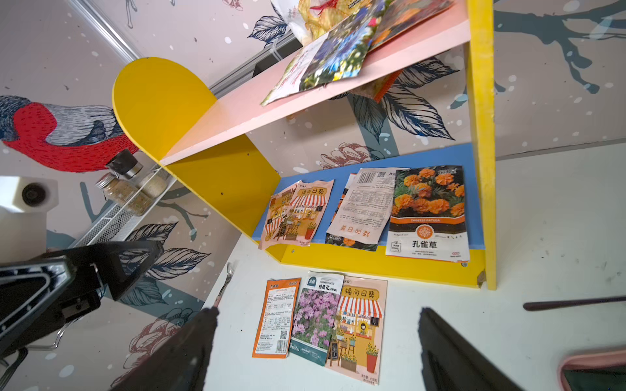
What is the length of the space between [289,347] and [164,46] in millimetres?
820

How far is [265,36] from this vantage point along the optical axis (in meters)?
0.536

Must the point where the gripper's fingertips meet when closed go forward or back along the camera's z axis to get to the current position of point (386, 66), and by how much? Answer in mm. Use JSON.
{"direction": "forward", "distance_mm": 76}

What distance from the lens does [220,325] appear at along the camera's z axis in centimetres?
63.6

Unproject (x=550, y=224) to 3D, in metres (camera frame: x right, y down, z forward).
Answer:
(0.425, 0.053, 0.393)

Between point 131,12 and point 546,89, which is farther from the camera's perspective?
point 131,12

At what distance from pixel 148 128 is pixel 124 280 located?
0.271m

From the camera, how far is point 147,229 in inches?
26.78

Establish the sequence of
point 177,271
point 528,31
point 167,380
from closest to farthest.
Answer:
point 167,380, point 528,31, point 177,271

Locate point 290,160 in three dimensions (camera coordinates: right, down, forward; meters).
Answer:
(-0.088, -0.117, 0.831)

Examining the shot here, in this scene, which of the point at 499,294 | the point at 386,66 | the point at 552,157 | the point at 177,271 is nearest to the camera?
the point at 386,66

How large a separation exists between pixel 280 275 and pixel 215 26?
2.090 ft

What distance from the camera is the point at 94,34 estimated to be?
609 millimetres

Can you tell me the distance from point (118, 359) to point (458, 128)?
1070 mm

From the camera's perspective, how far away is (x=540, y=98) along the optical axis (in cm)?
45.6

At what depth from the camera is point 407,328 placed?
40.5cm

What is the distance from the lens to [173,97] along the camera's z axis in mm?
448

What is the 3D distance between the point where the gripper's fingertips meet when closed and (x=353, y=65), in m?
0.163

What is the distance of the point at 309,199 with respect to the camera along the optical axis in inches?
21.07

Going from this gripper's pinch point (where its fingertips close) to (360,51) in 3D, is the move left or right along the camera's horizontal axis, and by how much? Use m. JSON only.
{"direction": "right", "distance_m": 0.036}

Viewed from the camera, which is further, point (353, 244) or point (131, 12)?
point (131, 12)

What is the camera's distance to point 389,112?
58.6 cm

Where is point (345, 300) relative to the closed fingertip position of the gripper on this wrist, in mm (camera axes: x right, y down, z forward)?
(71, 174, 398)

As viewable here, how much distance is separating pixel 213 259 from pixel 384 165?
709mm

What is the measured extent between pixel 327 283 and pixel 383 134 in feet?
1.357

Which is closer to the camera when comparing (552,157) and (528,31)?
(528,31)

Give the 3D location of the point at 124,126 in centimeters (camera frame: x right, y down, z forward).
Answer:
(-32.8, -10.8, 37.7)
